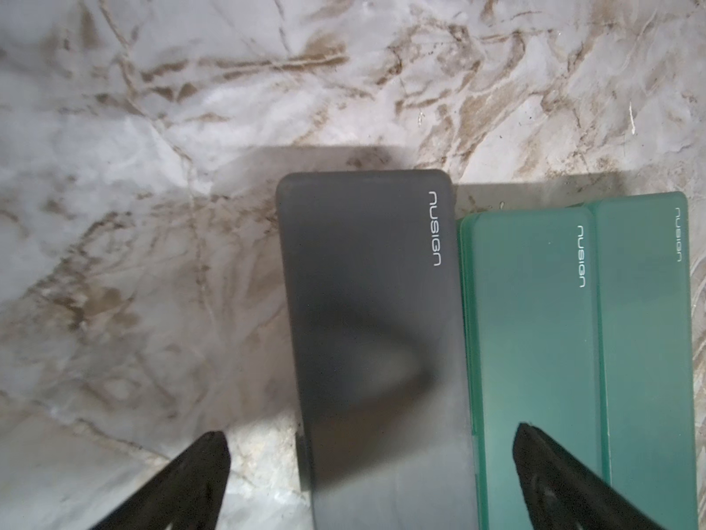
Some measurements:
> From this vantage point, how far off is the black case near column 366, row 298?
105 millimeters
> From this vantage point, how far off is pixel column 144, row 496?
68 millimeters
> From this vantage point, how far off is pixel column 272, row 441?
124 millimeters
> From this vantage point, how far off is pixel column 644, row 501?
142 millimeters
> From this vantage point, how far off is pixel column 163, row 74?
115 millimeters
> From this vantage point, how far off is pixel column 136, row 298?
113 millimeters
